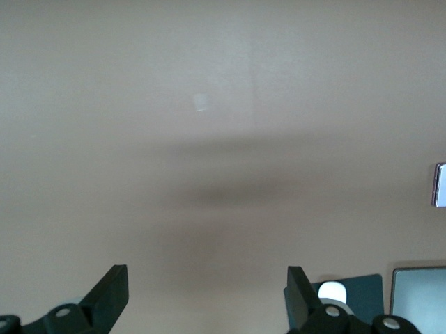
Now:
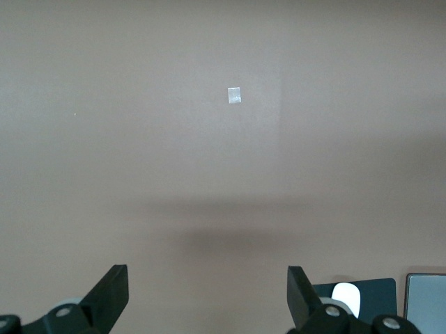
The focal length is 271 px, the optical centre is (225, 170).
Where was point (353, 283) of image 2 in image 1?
[339, 281]
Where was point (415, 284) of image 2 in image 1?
[401, 279]
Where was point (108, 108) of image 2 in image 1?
[71, 126]
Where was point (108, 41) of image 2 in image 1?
[58, 52]
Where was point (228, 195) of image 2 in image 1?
[208, 206]
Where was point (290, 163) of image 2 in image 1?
[269, 170]
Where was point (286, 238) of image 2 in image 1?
[269, 243]
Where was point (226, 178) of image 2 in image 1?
[203, 189]
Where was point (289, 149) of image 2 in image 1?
[267, 155]
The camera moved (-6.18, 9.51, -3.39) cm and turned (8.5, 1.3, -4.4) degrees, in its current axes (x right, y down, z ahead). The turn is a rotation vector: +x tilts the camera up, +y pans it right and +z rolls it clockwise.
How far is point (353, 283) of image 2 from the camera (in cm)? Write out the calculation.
In image 1: (339, 281)
Lens distortion: small
Without the rotation = (339, 281) rotated by (-8.5, -1.3, 4.4) degrees = (329, 339)
Parallax in y = 339 - 283 = 56 px
Pixels from centre = 339 - 170 = 169 px
Depth = (focal length · move down - pixels from centre · move ahead) / parallax = (271 · 9.51 - 169 · (-3.39)) / 56 = (2577.21 - (-572.91)) / 56 = 3150.12 / 56 = 56.3 cm
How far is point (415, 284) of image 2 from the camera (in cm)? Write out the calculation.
In image 1: (401, 279)
Lens distortion: small
Without the rotation = (401, 279) rotated by (-8.5, -1.3, 4.4) degrees = (395, 341)
Parallax in y = 341 - 284 = 57 px
Pixels from centre = 341 - 170 = 171 px
Depth = (focal length · move down - pixels from centre · move ahead) / parallax = (271 · 9.51 - 171 · (-3.39)) / 57 = (2577.21 - (-579.69)) / 57 = 3156.9 / 57 = 55.4 cm
